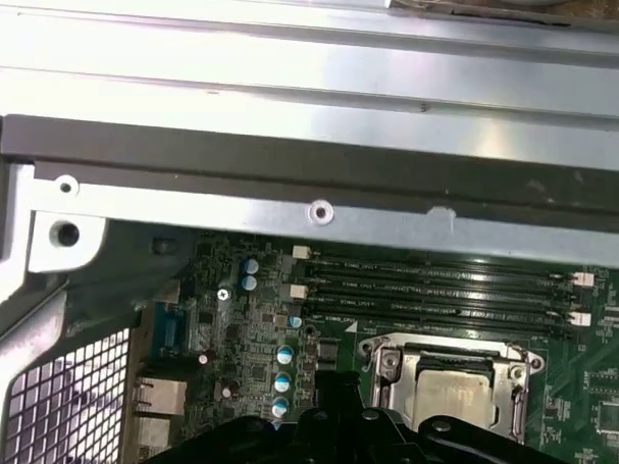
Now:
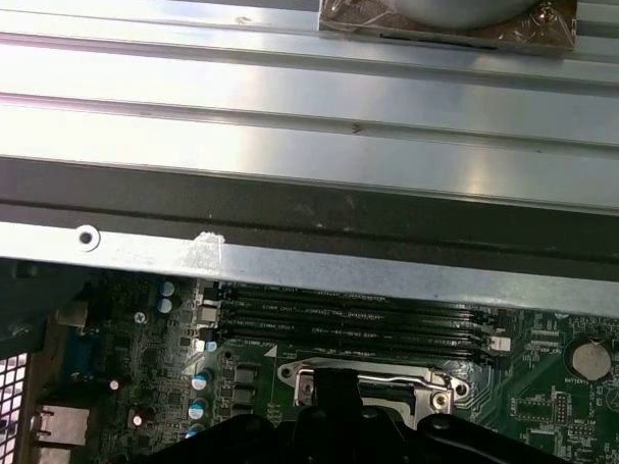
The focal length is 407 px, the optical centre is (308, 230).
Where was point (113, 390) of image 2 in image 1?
[202, 364]
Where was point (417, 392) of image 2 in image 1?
[495, 365]
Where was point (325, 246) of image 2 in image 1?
[550, 219]
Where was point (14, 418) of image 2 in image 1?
[120, 390]
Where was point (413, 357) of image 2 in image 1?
[491, 332]
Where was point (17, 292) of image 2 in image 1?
[148, 268]
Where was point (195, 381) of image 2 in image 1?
[280, 356]
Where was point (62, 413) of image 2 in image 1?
[161, 385]
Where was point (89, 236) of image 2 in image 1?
[323, 210]
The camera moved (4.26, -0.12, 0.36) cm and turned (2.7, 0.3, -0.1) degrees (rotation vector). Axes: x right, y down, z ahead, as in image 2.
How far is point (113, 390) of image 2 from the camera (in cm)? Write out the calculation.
In image 1: (202, 364)
Lens distortion: small
With the camera's turn undone = (202, 364) rotated by (-2.7, -0.3, 0.1) degrees = (198, 386)
Shift in x = 198 − 113 = 85 px
Pixels from centre = 198 − 308 = -110 px
Depth = (focal length × move right − pixels from centre × move ahead) ÷ shift = (407 × 4.26 − (-110) × 0.36) ÷ 85 = (1733.82 − (-39.6)) ÷ 85 = 1773.42 ÷ 85 = 20.9 cm
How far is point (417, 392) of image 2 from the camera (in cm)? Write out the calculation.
In image 1: (495, 365)
Lens distortion: small
With the camera's turn undone = (495, 365) rotated by (-2.7, -0.3, 0.1) degrees = (495, 387)
Shift in x = 495 − 417 = 78 px
Pixels from centre = 495 − 308 = 187 px
Depth = (focal length × move right − pixels from centre × move ahead) ÷ shift = (407 × 4.26 − 187 × 0.36) ÷ 78 = (1733.82 − 67.32) ÷ 78 = 1666.5 ÷ 78 = 21.4 cm
